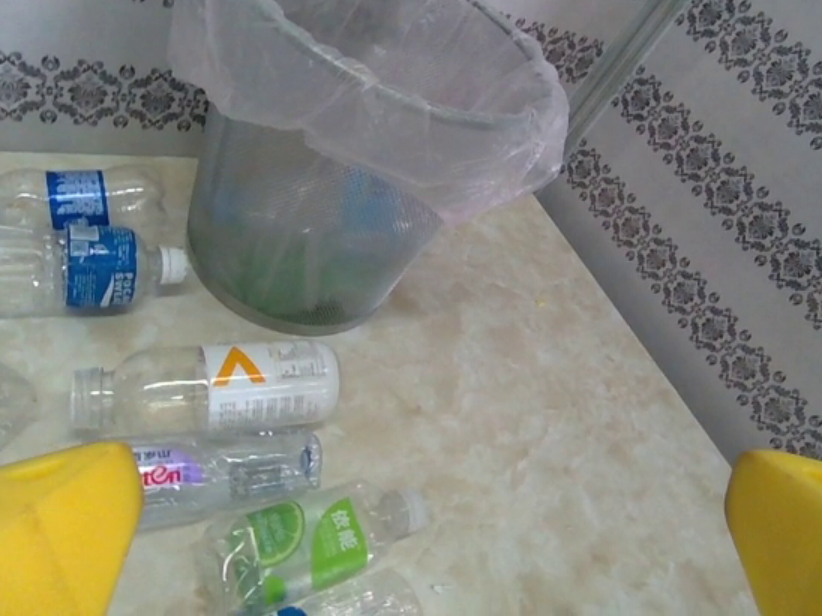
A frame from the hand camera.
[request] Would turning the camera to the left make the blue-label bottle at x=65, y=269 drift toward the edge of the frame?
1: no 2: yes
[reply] 1: no
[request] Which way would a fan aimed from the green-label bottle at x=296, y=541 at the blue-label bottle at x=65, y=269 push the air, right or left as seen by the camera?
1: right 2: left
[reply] 2: left
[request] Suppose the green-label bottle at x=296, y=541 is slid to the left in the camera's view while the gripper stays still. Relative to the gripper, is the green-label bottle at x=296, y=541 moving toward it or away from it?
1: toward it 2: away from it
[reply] 2: away from it
